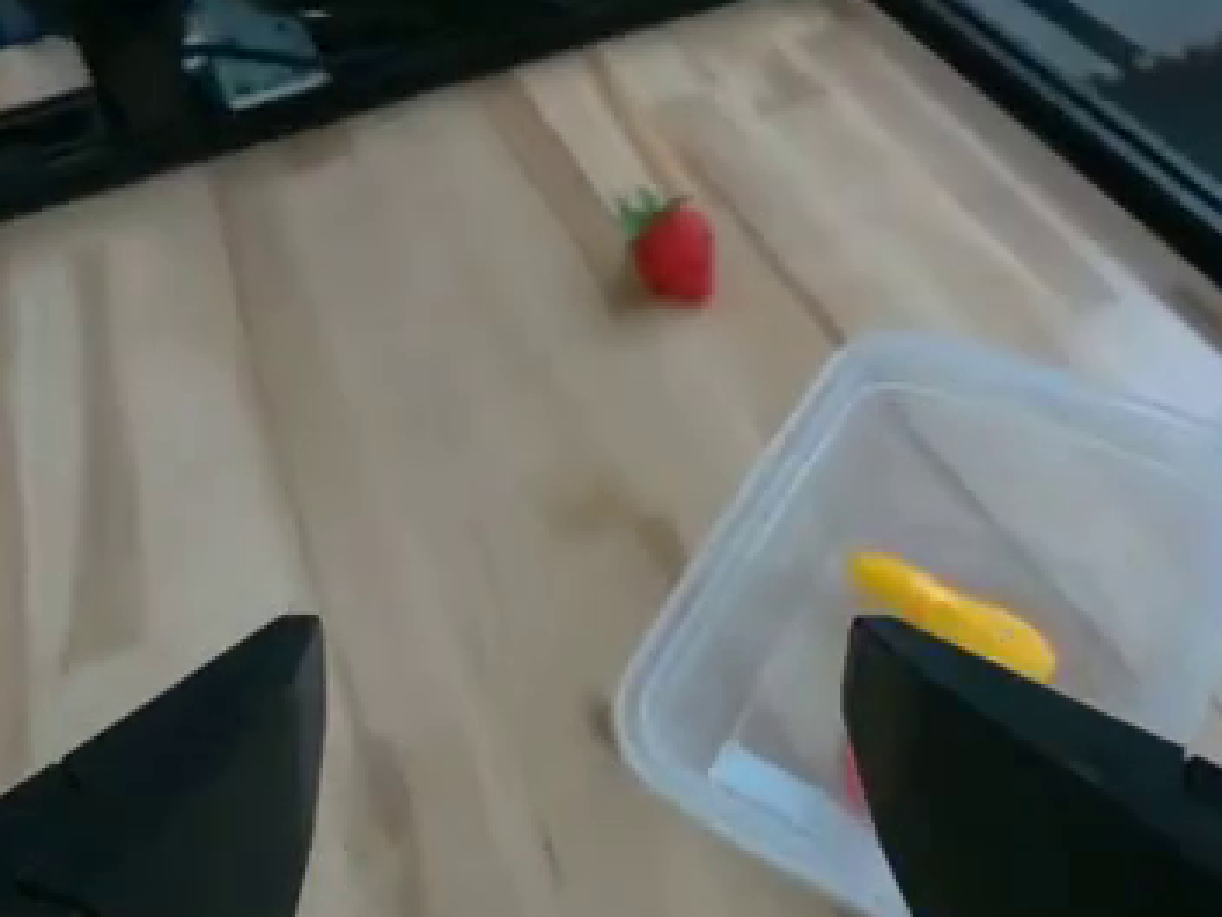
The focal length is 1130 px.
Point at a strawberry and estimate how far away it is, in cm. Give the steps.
Location: (671, 234)
Edges: (658, 195), (686, 302)
Span in pixels = √((686 - 658)² + (302 - 195)²) = 111 px
Actual span ≈ 4.4 cm
Distance = focal length · actual span / span in pixels = 1130 · 4.4 / 111 = 44.8 cm
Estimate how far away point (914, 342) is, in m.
0.348
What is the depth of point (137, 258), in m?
0.521
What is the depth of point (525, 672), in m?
0.350
